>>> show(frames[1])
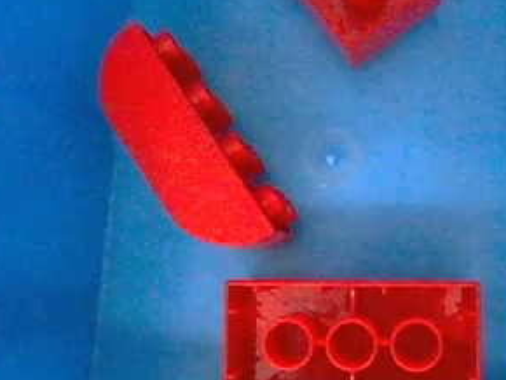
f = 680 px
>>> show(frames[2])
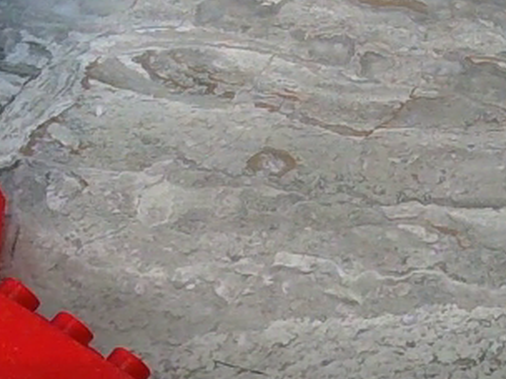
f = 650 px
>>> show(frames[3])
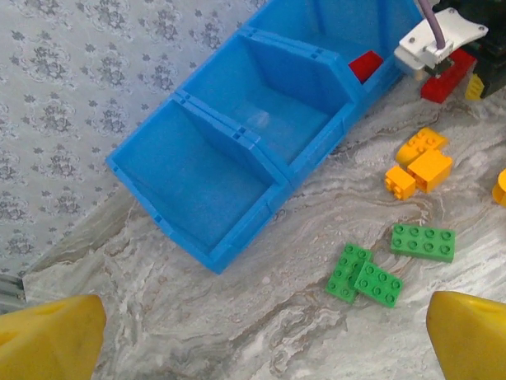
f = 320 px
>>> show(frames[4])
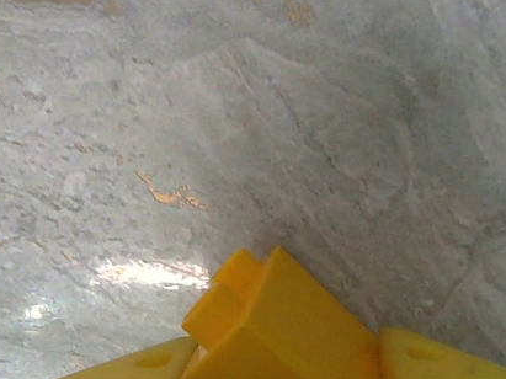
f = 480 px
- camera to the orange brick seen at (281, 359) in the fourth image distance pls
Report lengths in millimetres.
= 72
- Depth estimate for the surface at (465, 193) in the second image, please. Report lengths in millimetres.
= 188
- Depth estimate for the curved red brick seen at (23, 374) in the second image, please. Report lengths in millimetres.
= 129
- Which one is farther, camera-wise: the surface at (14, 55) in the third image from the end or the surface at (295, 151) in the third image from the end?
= surface at (14, 55) in the third image from the end
